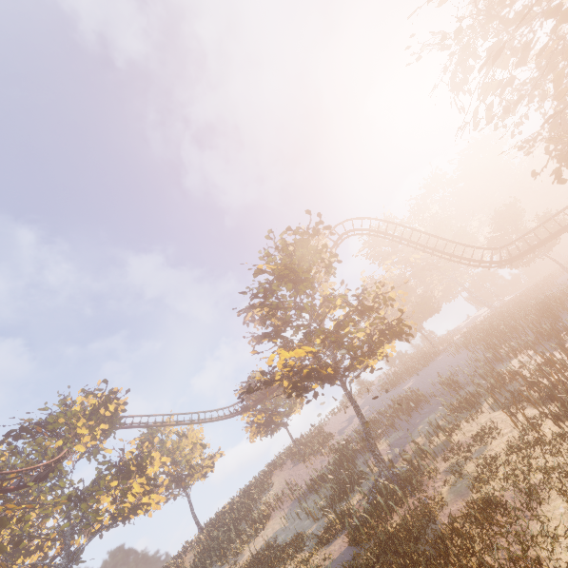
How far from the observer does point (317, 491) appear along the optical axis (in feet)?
73.9

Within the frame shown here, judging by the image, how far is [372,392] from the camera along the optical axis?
48895 millimetres

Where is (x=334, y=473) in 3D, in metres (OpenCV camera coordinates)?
(4.08, 15.37, 24.68)

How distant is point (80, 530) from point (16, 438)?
13.1 meters

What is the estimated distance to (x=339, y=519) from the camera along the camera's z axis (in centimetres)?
1700

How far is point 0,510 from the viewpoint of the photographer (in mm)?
18426

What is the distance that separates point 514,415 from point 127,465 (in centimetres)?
2738

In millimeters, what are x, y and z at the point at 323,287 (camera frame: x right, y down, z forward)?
(2684, 280, 20515)

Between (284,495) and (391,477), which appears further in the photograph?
(284,495)

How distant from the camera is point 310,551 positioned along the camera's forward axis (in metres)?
15.8

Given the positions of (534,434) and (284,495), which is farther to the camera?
(284,495)

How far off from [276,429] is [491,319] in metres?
31.3

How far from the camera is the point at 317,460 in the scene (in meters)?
32.9

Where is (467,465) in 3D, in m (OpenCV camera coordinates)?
(8.12, 8.05, 13.54)

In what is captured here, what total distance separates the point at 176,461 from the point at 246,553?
16.9 m

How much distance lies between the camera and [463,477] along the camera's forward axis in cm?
1287

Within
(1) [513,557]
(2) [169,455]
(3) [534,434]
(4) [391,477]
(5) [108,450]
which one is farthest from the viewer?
(2) [169,455]

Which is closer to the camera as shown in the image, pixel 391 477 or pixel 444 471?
pixel 444 471

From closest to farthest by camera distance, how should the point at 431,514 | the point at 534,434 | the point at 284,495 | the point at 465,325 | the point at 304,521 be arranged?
1. the point at 431,514
2. the point at 534,434
3. the point at 304,521
4. the point at 284,495
5. the point at 465,325

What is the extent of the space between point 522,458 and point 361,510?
30.8ft

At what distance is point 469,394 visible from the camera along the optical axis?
20.6 metres

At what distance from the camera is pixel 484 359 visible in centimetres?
2614

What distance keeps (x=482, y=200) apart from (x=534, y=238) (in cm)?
3032
